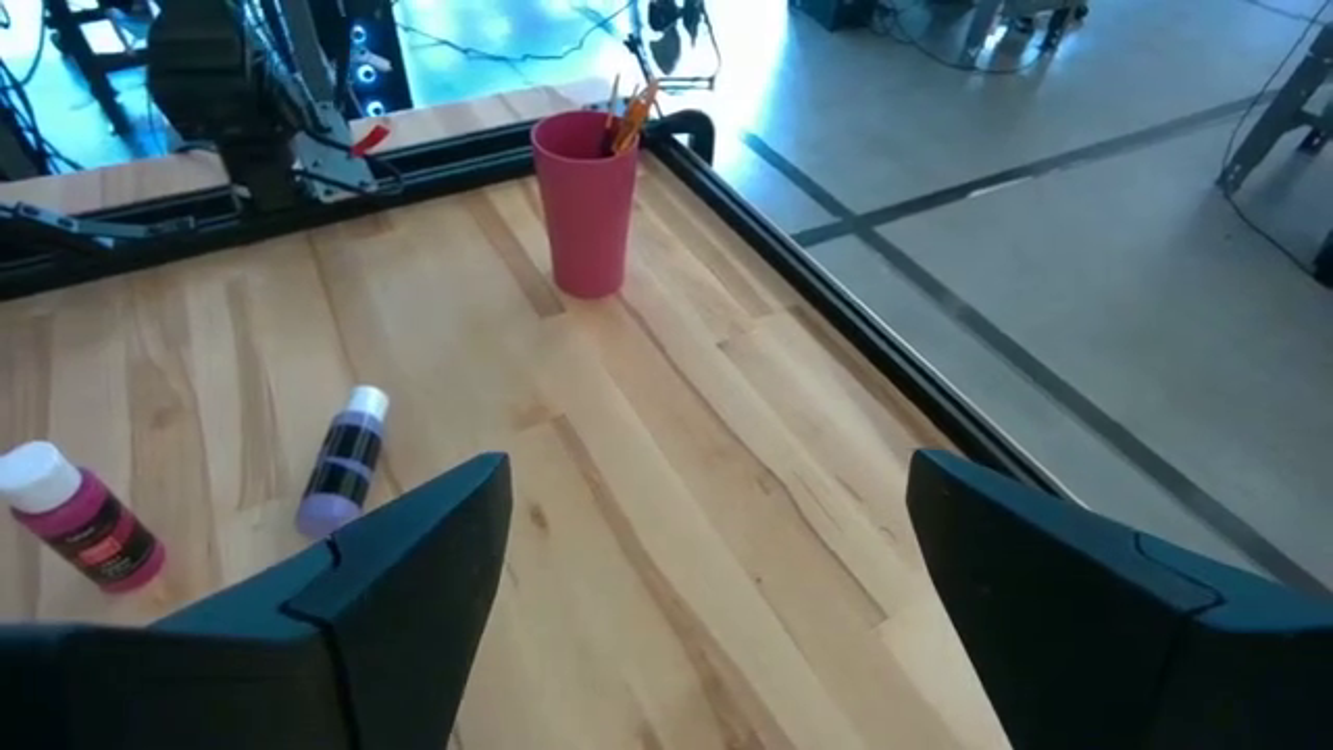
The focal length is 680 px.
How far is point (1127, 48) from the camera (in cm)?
318.7
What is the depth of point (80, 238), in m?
0.516
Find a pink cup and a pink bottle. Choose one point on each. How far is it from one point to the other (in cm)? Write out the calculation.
Pink cup: at (586, 180), depth ≈ 47.1 cm
Pink bottle: at (57, 496), depth ≈ 31.7 cm
Offset across the image ≈ 30.1 cm
Depth offset = 47.1 - 31.7 = 15.4 cm
Straight-line distance = √(offset across the image² + depth offset²) = √(30.1² + 15.4²) = 33.8 cm
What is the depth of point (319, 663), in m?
0.056
